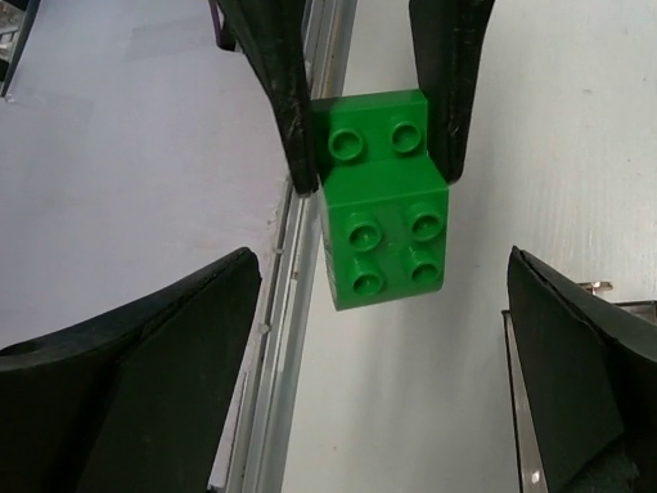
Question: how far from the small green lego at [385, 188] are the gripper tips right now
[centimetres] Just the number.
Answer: 3.0

